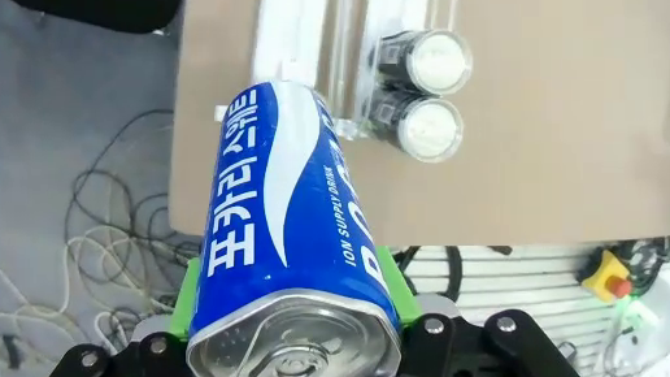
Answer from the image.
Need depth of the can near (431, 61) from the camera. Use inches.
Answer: 14.5
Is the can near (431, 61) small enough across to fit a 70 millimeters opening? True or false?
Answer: true
